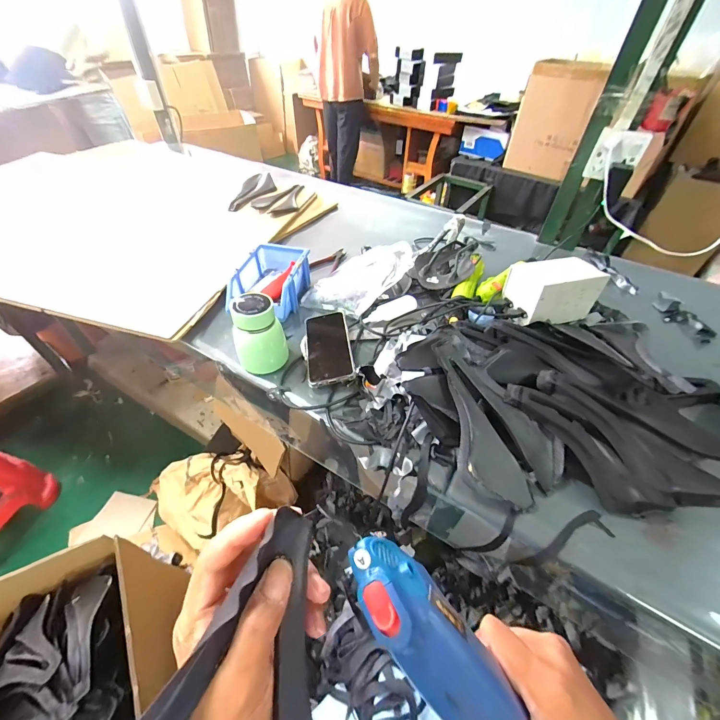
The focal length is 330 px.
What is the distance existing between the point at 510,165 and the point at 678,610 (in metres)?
2.61

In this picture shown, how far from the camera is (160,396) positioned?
1397mm

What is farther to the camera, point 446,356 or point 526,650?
point 446,356

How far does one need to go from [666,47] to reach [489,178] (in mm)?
1895

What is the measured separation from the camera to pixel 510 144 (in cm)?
225.6

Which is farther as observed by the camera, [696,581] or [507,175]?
[507,175]

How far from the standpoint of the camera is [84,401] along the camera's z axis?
1.57 metres

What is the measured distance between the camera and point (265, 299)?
20.45 inches

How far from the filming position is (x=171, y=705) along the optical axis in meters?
0.15

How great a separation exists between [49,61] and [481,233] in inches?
75.43

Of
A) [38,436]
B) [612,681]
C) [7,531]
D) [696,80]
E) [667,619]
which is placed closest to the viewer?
[667,619]

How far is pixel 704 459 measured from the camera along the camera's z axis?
0.43 meters

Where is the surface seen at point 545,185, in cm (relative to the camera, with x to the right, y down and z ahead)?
(117.7, -110.7, 211.1)

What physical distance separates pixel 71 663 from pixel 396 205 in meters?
1.19

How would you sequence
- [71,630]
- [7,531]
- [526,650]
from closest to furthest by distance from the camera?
[526,650] < [71,630] < [7,531]

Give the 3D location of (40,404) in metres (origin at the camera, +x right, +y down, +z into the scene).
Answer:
(-1.400, 0.194, 1.456)

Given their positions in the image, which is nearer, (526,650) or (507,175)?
(526,650)

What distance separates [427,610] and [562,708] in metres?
0.09

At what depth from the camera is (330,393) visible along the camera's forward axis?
54.2cm

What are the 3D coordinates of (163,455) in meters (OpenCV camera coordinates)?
(-0.897, 0.437, 1.518)

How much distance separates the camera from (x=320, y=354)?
0.57m

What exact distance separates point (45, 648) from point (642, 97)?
138.9 centimetres

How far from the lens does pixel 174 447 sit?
1541 millimetres
